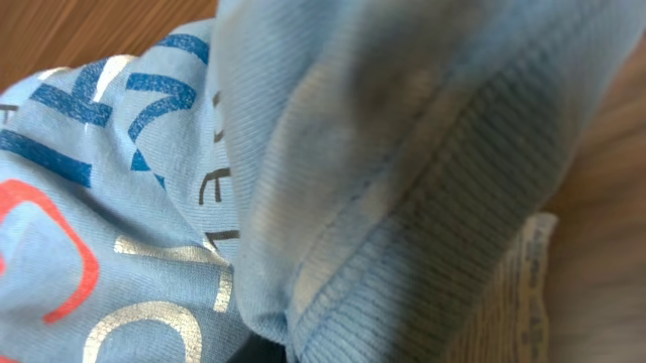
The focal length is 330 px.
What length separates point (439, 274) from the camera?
0.065 m

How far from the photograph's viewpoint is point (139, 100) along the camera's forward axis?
121mm

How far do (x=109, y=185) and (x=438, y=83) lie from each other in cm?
12.5

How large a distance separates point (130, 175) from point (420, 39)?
0.369ft

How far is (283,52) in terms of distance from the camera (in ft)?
0.263

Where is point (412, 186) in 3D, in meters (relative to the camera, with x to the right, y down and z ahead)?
(0.018, 0.001, 0.065)

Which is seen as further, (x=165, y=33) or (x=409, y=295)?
(x=165, y=33)

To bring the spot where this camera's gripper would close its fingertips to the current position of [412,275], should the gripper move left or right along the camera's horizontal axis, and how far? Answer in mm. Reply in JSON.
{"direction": "right", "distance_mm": 18}

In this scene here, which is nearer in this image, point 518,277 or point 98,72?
point 518,277

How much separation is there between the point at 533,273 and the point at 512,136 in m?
0.035

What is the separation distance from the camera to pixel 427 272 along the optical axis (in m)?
0.065

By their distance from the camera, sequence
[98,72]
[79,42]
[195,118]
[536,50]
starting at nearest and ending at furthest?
[536,50]
[195,118]
[98,72]
[79,42]

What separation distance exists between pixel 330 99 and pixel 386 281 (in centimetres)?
4.1

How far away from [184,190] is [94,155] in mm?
50

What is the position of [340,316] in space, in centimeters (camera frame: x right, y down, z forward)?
(0.3, 2.7, 6.6)

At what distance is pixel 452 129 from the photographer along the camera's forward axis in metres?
0.065

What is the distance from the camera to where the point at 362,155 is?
0.232ft

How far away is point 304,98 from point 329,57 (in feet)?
0.037

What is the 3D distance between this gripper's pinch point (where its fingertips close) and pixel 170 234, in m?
0.060

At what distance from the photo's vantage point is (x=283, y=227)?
0.075m

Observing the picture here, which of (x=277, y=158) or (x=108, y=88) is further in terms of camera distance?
(x=108, y=88)

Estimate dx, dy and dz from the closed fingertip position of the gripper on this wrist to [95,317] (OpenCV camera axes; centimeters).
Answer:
(-8.5, 1.7, 2.7)

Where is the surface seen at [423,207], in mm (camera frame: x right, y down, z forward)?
(20, 5, 65)

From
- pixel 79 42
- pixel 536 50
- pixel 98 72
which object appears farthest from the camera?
pixel 79 42

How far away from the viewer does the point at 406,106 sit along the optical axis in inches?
2.75

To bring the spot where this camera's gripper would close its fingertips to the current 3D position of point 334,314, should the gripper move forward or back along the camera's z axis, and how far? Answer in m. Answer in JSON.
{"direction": "back", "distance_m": 0.029}

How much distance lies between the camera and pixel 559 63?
0.212 ft
